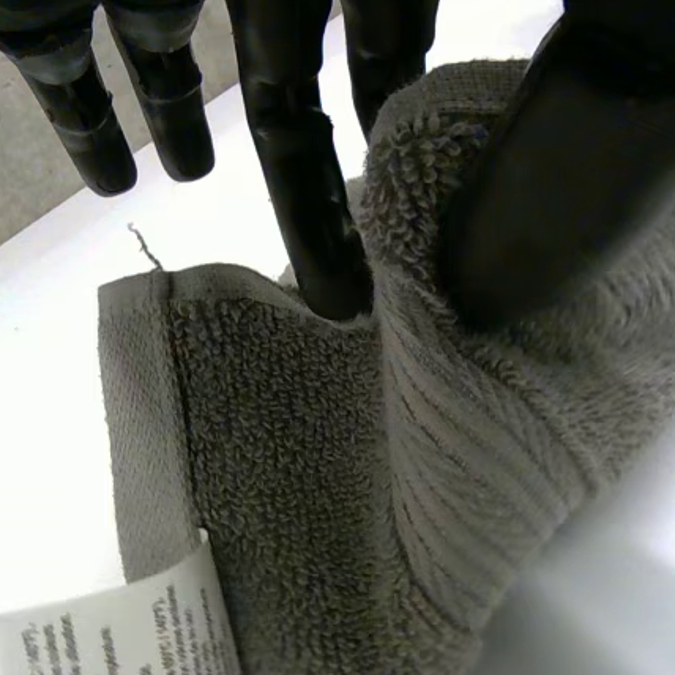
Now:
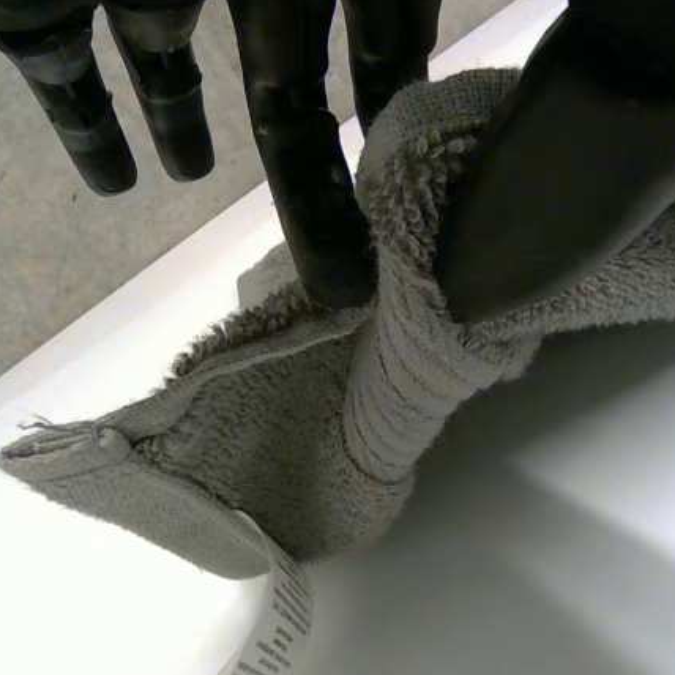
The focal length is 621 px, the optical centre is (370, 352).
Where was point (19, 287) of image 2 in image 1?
out of view
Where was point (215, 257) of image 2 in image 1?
[139, 190]
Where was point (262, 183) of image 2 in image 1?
hidden
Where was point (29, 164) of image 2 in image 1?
out of view
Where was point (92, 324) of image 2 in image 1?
[18, 249]
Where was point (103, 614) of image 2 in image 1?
[26, 497]
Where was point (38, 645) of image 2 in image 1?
out of view
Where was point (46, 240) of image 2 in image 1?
out of view
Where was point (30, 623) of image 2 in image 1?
out of view
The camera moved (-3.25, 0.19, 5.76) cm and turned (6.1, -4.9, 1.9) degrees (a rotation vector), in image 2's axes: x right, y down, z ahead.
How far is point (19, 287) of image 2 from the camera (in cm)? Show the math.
In image 1: out of view, so can't triangulate
Depth by eye ~ 63.5 cm
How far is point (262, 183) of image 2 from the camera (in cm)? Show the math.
In image 1: hidden, so can't triangulate
Depth by eye ~ 72.0 cm
